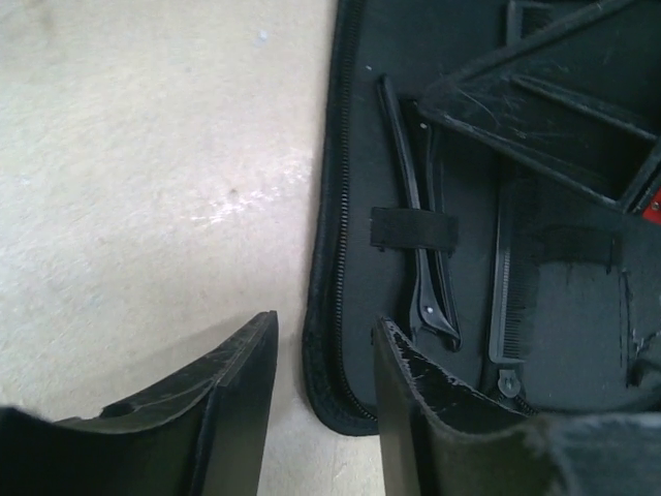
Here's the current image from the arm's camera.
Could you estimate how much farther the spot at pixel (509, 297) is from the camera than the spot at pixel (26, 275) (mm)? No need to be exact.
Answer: 56 millimeters
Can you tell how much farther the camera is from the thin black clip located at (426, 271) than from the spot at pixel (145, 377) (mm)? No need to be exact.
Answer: 30 millimeters
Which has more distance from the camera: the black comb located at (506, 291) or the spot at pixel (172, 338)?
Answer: the black comb located at (506, 291)
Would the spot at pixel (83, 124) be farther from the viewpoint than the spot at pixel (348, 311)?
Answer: no
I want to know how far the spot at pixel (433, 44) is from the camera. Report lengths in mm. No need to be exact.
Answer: 193 millimeters
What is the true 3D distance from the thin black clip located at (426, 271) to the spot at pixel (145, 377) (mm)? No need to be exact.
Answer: 114 millimeters
